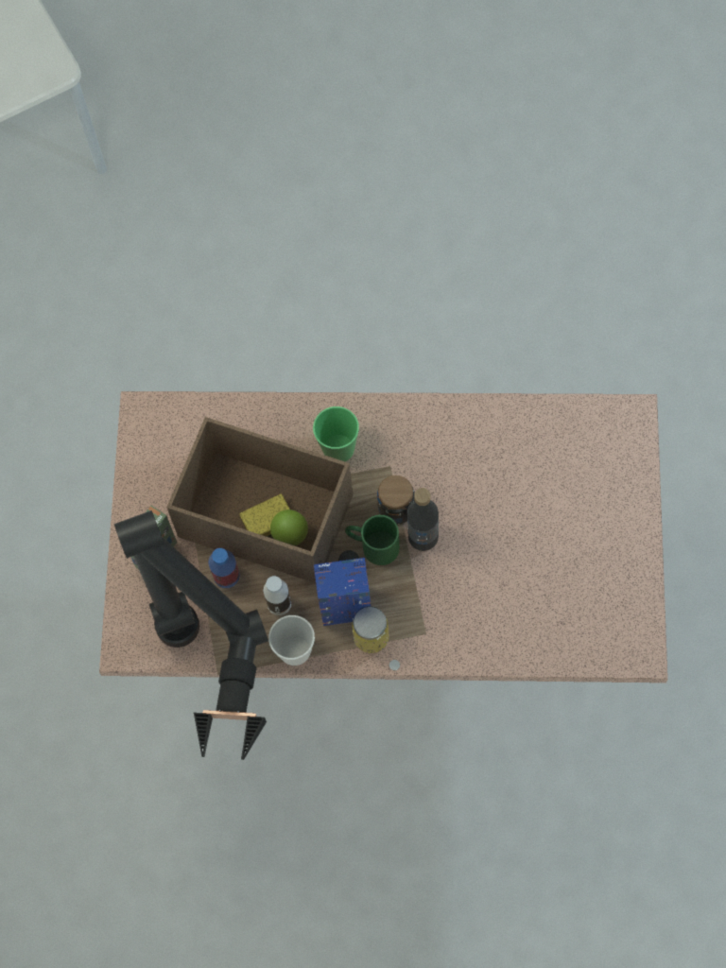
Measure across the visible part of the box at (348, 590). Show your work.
Actual span ~ 9.5 cm
Edges: (317, 595), (368, 588)
Span in pixels = sqrt((368 - 317)**2 + (595 - 588)**2) = 51 px
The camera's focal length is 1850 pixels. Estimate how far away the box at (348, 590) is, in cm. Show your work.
Distance = focal length * actual span / span in pixels = 1850 * 9.5 / 51 = 344.6 cm
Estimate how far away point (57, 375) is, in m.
4.872
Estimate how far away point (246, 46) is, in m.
5.223
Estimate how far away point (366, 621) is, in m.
3.519
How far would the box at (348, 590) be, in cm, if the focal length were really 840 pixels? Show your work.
Distance = focal length * actual span / span in pixels = 840 * 9.5 / 51 = 156.5 cm
